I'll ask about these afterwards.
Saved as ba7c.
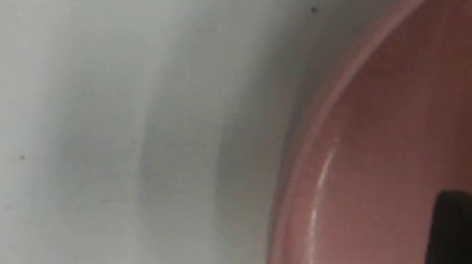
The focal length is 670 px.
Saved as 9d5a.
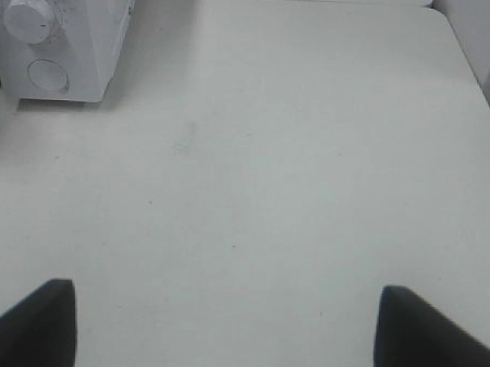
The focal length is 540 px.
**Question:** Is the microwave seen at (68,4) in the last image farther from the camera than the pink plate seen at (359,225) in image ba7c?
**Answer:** Yes

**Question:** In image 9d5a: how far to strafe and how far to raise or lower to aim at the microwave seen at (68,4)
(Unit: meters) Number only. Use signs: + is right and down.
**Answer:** [-0.127, -0.045]

